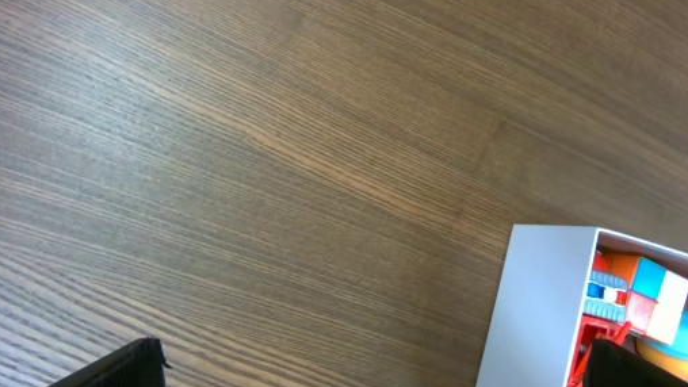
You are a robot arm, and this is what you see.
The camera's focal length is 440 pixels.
- From the camera's point of view, is the spot at pixel [614, 57] more than 49 cm away? Return a boolean.
- false
- Can you estimate how far the spot at pixel [614, 57] is from the spot at pixel [308, 188]? Answer in cm. A rough figure will do.
- roughly 28 cm
- For this image, determine the depth of the spot at pixel [455, 288]. Answer in cm. A rough figure will do.
- roughly 32 cm
- How far from the spot at pixel [573, 234] is the spot at pixel [256, 376]? Answer in cm. A rough figure will do.
- roughly 22 cm
- hey which is further back, the spot at pixel [308, 188] or the spot at pixel [573, 234]
- the spot at pixel [308, 188]
